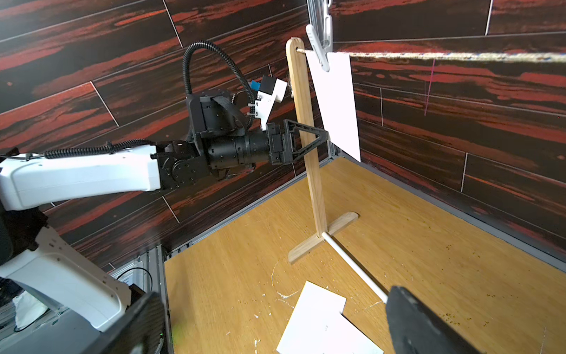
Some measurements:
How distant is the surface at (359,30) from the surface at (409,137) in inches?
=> 12.1
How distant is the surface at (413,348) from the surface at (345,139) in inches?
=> 12.7
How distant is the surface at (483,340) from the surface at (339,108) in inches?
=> 16.9
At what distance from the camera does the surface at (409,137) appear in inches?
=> 26.1
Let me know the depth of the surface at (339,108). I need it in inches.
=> 13.9
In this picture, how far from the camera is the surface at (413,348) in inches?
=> 3.1
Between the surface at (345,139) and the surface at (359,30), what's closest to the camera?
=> surface at (345,139)
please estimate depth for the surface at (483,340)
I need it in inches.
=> 16.4
